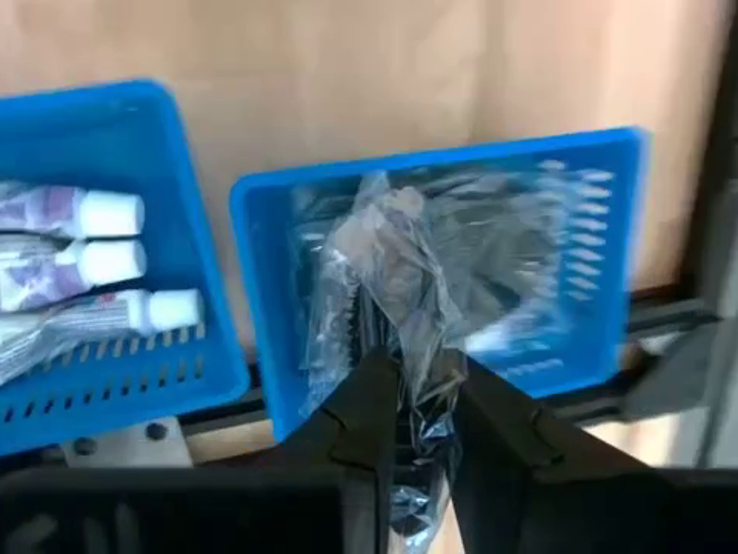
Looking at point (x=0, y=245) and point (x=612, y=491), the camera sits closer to point (x=612, y=491).
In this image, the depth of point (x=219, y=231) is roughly 0.224 meters.
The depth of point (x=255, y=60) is 0.202 meters.
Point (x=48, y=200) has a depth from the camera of 0.185 meters.
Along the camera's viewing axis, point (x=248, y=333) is 0.247 meters out.
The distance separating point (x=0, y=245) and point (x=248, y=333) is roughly 0.109 meters.
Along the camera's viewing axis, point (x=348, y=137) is 0.223 meters out.
